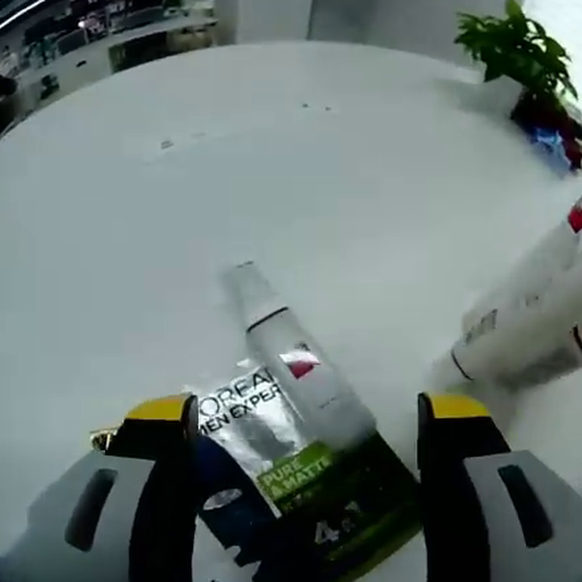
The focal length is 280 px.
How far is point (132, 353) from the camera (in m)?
0.156
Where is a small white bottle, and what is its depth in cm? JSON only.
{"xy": [318, 392], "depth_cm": 13.0}
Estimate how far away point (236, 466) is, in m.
0.127
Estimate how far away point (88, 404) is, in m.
0.132
